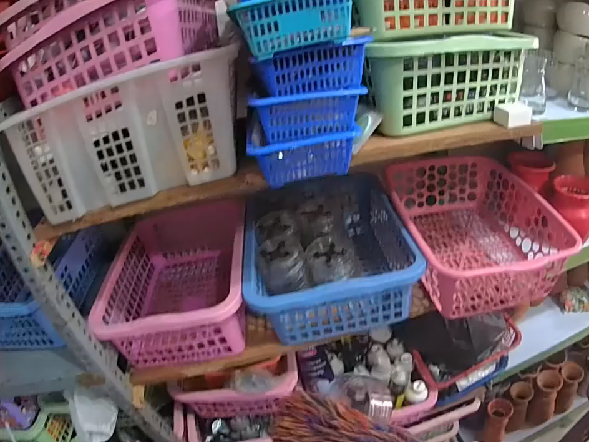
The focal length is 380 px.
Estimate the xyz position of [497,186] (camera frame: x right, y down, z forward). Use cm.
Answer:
(51.0, -9.1, 86.7)

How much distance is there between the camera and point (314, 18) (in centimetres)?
32.6

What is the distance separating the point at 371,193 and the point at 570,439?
0.997 meters

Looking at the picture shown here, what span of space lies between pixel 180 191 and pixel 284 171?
0.494 ft

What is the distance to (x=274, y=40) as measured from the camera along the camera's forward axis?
33.3 cm

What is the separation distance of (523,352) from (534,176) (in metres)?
0.516

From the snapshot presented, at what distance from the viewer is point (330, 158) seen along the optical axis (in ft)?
1.444

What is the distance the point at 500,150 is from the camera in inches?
35.27

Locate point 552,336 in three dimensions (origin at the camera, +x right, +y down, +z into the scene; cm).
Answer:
(77.2, 36.5, 93.6)

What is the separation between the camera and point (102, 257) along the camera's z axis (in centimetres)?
86.2

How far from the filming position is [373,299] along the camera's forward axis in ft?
2.085

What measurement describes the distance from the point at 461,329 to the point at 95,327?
772 mm

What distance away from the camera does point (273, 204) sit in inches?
34.79

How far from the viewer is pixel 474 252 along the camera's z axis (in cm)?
79.1

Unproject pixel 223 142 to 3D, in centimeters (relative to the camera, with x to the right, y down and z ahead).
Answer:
(-9.2, -9.7, 47.0)

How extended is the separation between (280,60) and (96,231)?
671mm

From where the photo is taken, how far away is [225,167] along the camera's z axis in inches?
19.30
